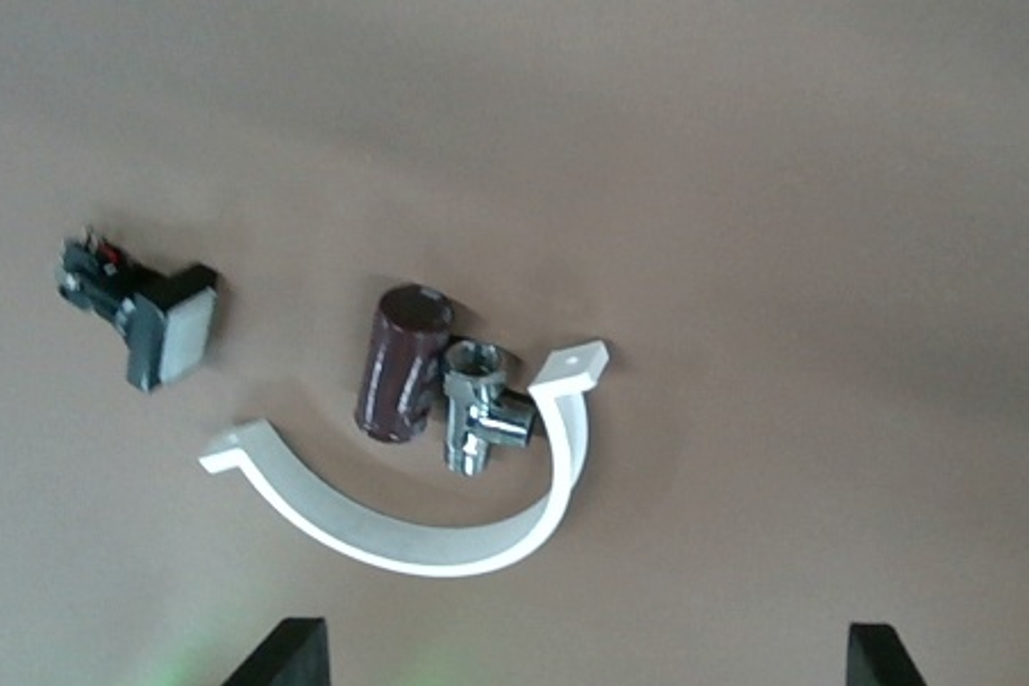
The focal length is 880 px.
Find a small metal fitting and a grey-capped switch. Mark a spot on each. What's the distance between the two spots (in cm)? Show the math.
Small metal fitting: at (480, 414), depth ≈ 35.5 cm
Grey-capped switch: at (146, 310), depth ≈ 34.1 cm
Offset across the image ≈ 13.5 cm
Depth offset = 35.5 - 34.1 = 1.4 cm
Straight-line distance = √(offset across the image² + depth offset²) = √(13.5² + 1.4²) = 13.6 cm
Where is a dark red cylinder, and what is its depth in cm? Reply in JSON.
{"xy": [400, 362], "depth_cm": 33.7}
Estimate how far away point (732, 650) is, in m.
0.431
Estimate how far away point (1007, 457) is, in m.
0.341
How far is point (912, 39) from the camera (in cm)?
26.8
